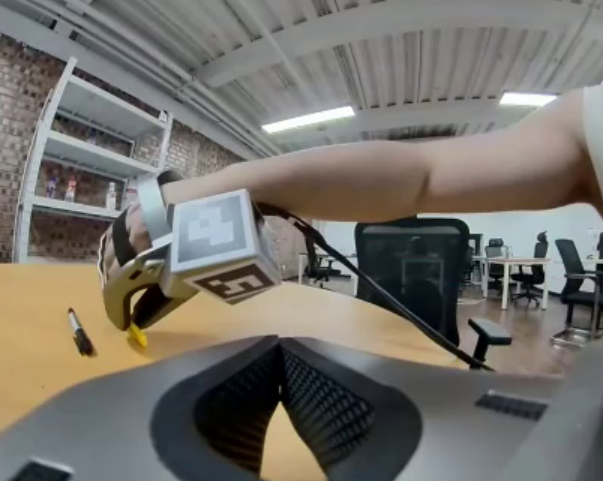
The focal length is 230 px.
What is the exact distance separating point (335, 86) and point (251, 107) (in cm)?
124.0

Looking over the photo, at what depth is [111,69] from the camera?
1.386 metres

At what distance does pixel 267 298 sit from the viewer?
0.502 metres

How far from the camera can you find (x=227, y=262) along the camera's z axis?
0.470 ft

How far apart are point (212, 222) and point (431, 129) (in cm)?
443.4

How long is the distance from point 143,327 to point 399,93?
3527mm

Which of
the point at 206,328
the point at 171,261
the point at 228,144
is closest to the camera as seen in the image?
the point at 171,261

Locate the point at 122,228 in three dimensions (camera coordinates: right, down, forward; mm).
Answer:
(-157, -8, 163)

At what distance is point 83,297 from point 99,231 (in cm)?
195.8

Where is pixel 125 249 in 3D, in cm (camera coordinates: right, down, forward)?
(-14.5, 1.0, 15.5)

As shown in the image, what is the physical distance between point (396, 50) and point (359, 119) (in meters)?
1.215

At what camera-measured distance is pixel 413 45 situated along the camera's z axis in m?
1.791

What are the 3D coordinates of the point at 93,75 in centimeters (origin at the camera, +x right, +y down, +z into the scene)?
(-187.3, -151.6, 125.6)

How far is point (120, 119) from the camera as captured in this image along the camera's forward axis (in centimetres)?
136.0

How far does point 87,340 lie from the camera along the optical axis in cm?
15.8

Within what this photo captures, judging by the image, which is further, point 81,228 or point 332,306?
point 81,228

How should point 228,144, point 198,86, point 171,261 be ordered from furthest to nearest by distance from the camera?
point 228,144 → point 198,86 → point 171,261

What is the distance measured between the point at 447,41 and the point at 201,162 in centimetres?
318.6

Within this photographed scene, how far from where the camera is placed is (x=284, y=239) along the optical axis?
4721mm

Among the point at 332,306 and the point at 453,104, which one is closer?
the point at 332,306

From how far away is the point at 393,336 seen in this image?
308mm

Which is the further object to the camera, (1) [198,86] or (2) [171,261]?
(1) [198,86]

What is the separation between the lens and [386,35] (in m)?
1.439
